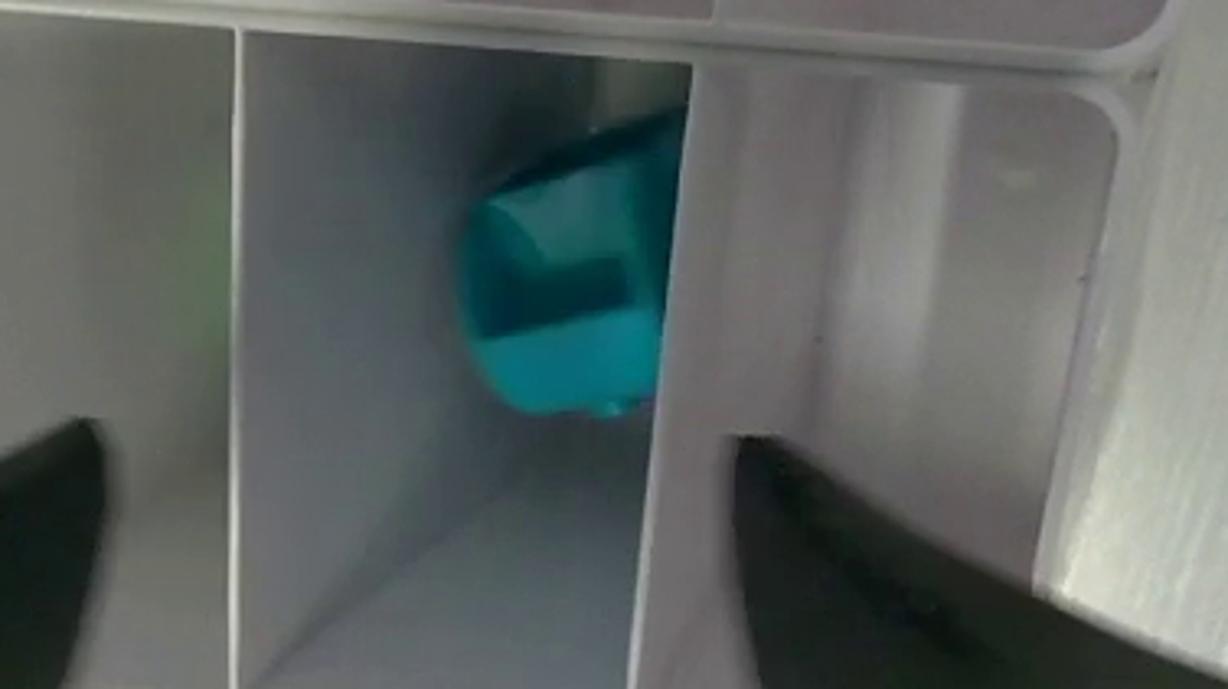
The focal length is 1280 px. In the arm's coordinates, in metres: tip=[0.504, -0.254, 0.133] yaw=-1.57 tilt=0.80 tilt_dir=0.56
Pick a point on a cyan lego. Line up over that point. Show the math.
Cyan lego: pixel (573, 272)
Where the gripper would land: (606, 351)
Gap right in the picture ≈ -0.008 m
Gap up in the picture ≈ 0.010 m
Picture right, in the arm's axes = (cos(yaw), sin(yaw)) = (cos(-1.57), sin(-1.57)) = (0.001, -1.000)
Picture up, in the arm's axes = (-sin(yaw), cos(yaw)) = (1.000, 0.001)
Move = gap right * picture right + gap up * picture up = -0.008 * (0.001, -1.000) + 0.010 * (1.000, 0.001) = (0.010, 0.008) m
New position = tip + move = (0.504, -0.254) + (0.010, 0.008) = (0.514, -0.246) m
Length of the move = sqrt(0.010^2 + 0.008^2) = 0.013 m
Lined up already (within 0.02 m)? 0.013 < 0.02, so yes
